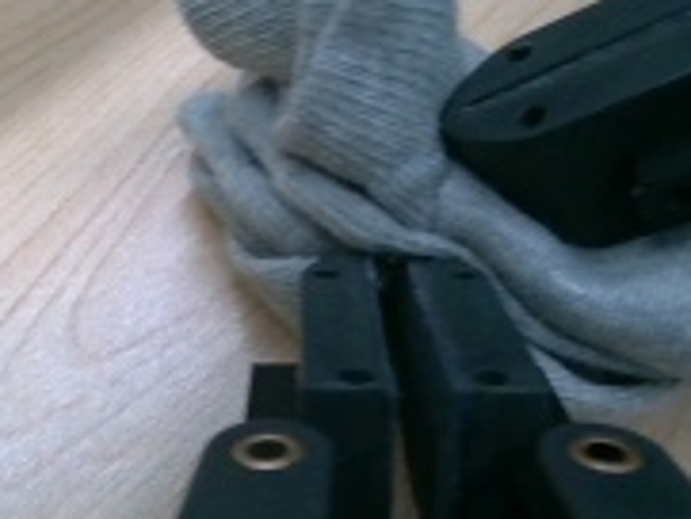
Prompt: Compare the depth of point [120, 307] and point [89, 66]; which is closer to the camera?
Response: Point [120, 307] and point [89, 66] differ in depth, and the closer of them is point [120, 307].

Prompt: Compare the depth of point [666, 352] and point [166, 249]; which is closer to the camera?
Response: Point [666, 352] and point [166, 249] differ in depth, and the closer of them is point [666, 352].

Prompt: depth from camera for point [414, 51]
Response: From the viewpoint of this photo, point [414, 51] is 8.7 centimeters away.

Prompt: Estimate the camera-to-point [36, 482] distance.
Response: In this image, the depth of point [36, 482] is roughly 10.2 centimeters.

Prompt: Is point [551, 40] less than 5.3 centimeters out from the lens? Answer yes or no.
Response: No.

